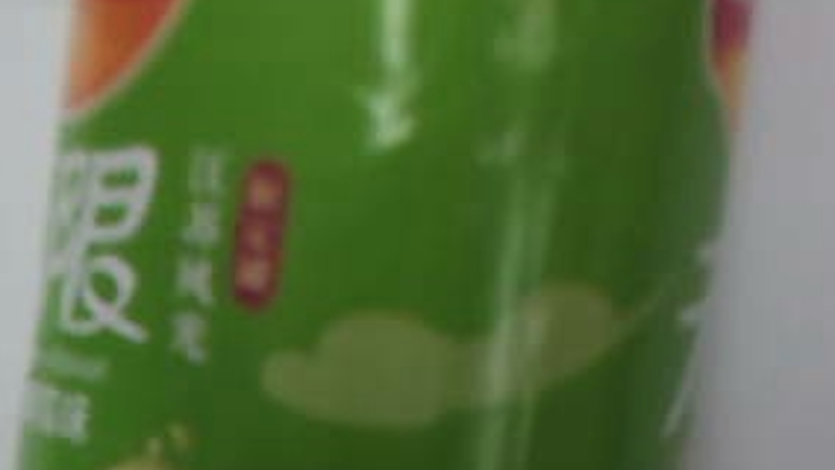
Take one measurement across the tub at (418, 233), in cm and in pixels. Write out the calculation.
Actual size ≈ 6.0 cm
Edge pixels: (56, 169), (717, 233)
Size in pixels = sqrt((717 - 56)^2 + (233 - 169)^2) = 664 px
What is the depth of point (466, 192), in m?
0.106
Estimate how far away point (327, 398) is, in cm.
10.7
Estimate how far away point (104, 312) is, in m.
0.117
